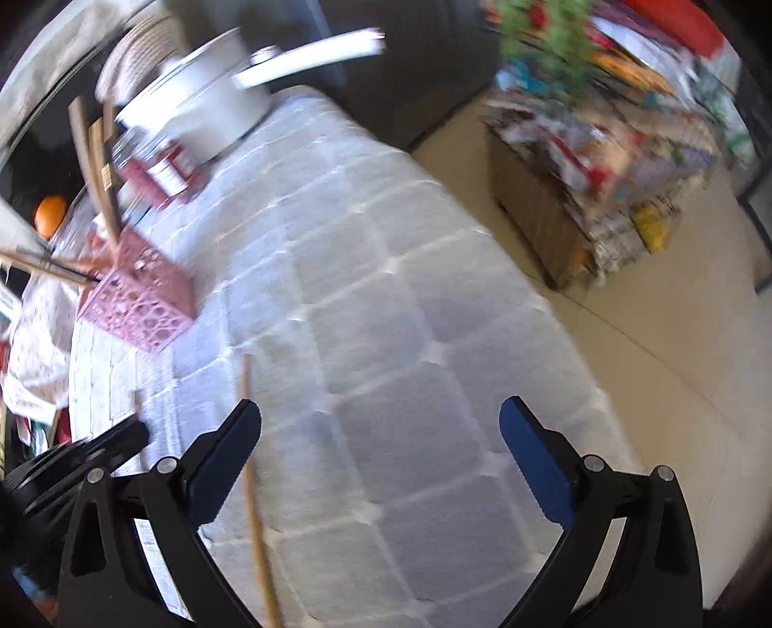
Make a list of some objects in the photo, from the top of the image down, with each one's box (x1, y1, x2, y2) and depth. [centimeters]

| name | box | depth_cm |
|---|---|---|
| cardboard box | [488, 127, 590, 289] | 38.7 |
| glass jar | [113, 129, 208, 210] | 27.9 |
| pink plastic basket | [78, 227, 195, 353] | 19.1 |

